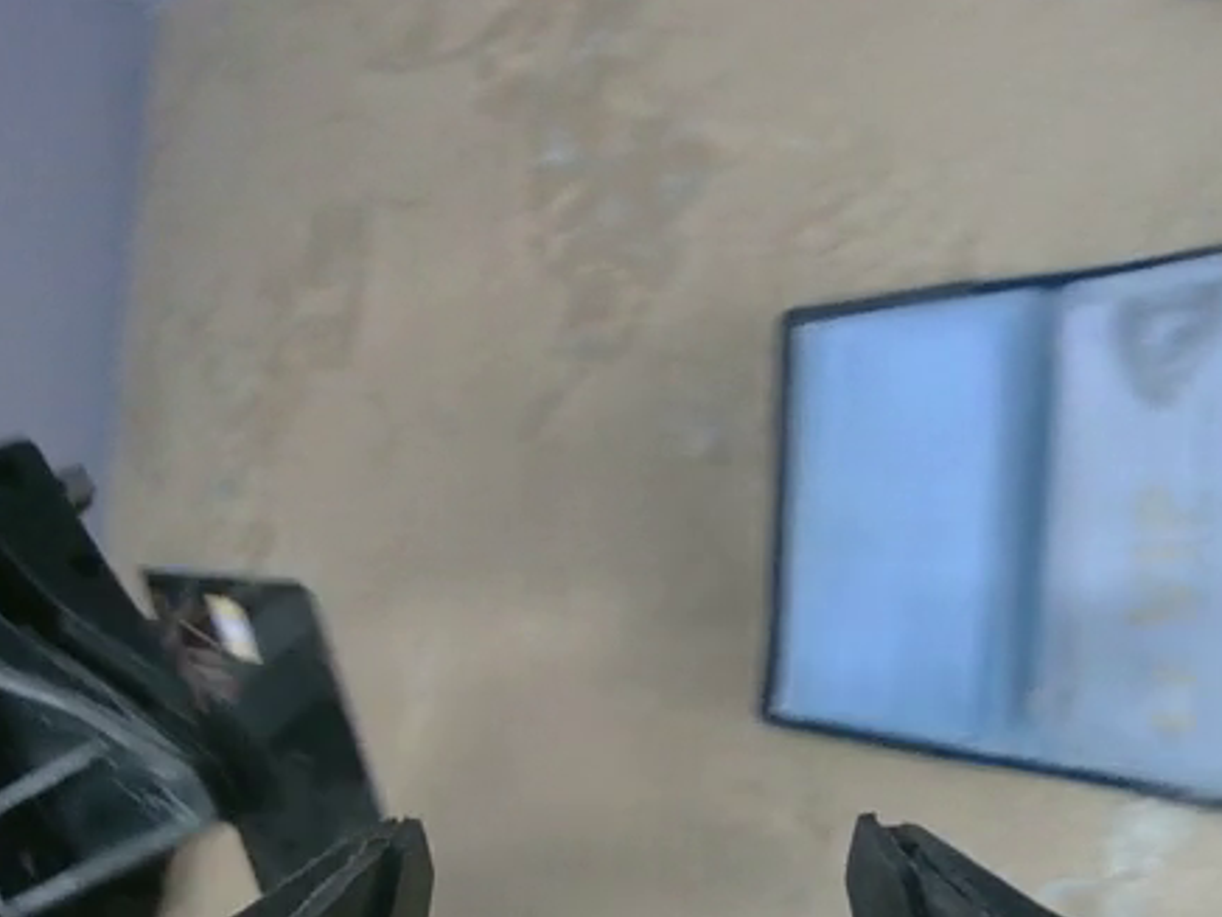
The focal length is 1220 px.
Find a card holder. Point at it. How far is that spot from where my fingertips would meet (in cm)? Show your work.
Where the fingertips would meet: pixel (642, 796), depth ~ 14.8 cm
Card holder: pixel (979, 570), depth ~ 25.3 cm
Ahead = object depth - fingertip depth = 25.3 - 14.8 = 10.5 cm
Right of the fingertips ~ 6.8 cm
Down from the fingertips ~ -2.8 cm
Straight-line distance = sqrt(ahead**2 + right**2 + down**2) = sqrt(10.5**2 + 6.8**2 + (-2.8)**2) = 12.8 cm
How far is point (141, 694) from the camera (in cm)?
24.4
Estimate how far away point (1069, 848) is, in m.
0.244
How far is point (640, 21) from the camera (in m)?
0.383
